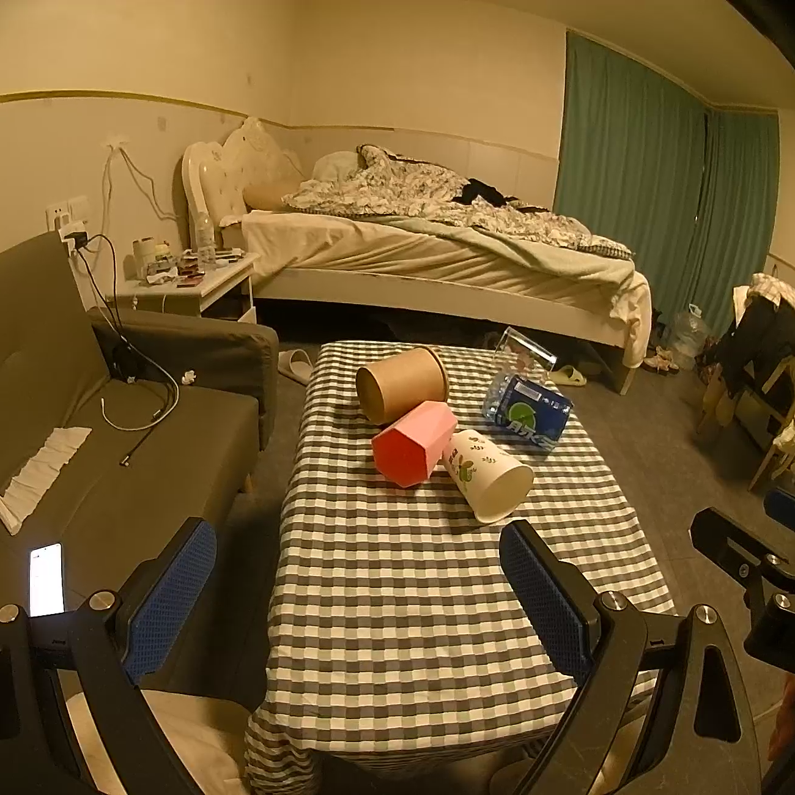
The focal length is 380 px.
<question>If the hand sits mid-frame, which side of it, right or left, has more room to spare because of the phone? Return JSON.</question>
<answer>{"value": "right"}</answer>
<question>If the phone is going to bump into the paper cup near (491,479) by moving sideways, it has to move which way in the picture, left or right? Return JSON.</question>
<answer>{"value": "right"}</answer>
